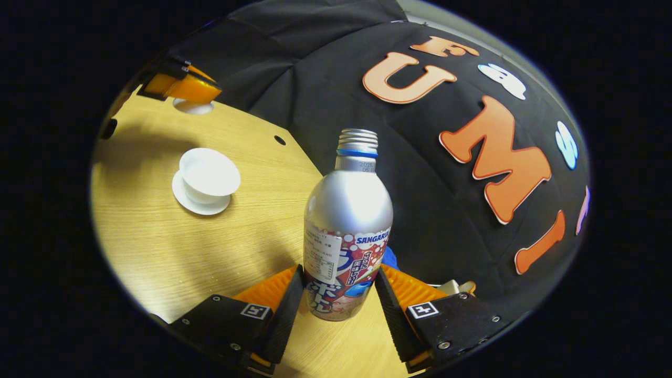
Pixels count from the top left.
Is the surface at [322, 202] in front of the surface at [369, 84], as seen from the camera?
=> Yep
The surface at [374, 144] or the surface at [434, 229], farther from camera?
=> surface at [434, 229]
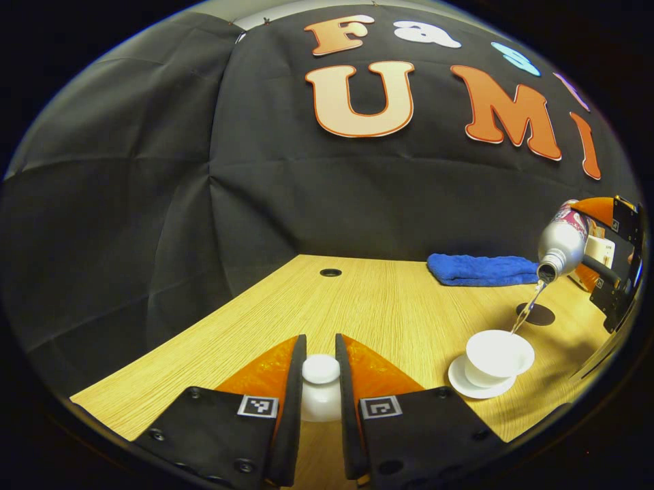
Is the white teacup lid at [321, 388] in front of the wooden bench at [371, 307], as seen from the camera?
=> Yep
The surface at [351, 312] or the surface at [468, 282], farther from camera?
=> surface at [468, 282]
